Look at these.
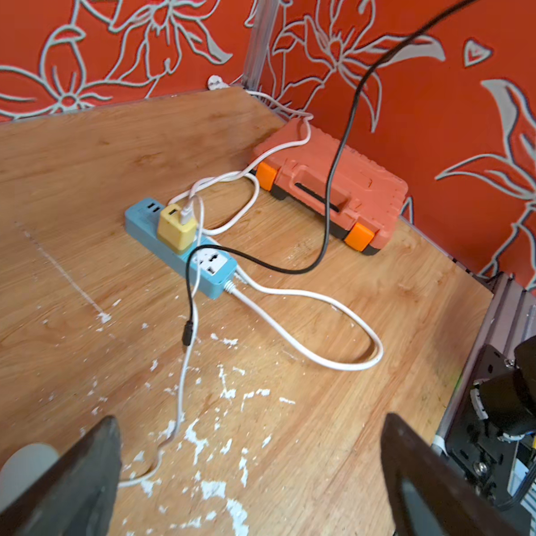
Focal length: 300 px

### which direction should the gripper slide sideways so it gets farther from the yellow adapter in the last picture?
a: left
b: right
b

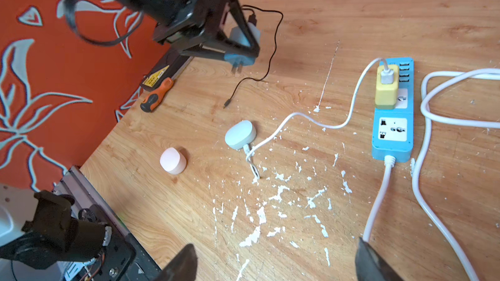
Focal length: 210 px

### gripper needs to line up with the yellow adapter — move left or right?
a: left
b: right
b

